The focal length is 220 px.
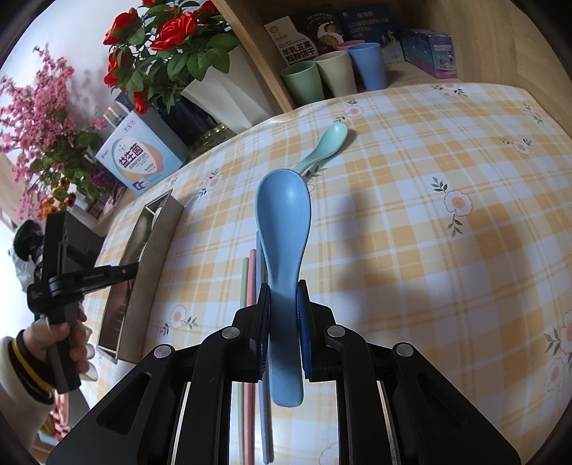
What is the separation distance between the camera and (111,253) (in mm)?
462

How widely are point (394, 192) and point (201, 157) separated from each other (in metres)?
0.427

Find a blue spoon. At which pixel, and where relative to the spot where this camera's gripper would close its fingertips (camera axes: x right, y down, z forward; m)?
(284,221), offset (0.000, -0.046, 0.010)

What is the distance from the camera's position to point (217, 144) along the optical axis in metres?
0.539

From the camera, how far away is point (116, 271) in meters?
0.216

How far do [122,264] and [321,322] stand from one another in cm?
35.9

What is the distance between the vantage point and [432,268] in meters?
0.142

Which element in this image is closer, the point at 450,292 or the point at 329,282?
the point at 450,292

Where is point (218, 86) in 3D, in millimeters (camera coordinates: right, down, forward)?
(-113, -269, 314)

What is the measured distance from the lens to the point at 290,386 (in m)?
0.093

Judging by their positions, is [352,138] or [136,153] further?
[136,153]

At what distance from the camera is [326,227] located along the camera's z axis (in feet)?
0.682

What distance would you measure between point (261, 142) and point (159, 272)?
268 mm

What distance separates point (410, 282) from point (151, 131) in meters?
0.645

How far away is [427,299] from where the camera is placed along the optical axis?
5.20 inches

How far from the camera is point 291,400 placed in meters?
0.091

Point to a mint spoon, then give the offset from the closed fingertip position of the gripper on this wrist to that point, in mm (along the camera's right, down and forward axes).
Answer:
(322, 146), offset (50, -153, 135)

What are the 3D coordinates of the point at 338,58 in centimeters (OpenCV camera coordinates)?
(10.3, -33.0, 29.9)

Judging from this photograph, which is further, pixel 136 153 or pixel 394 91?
pixel 136 153
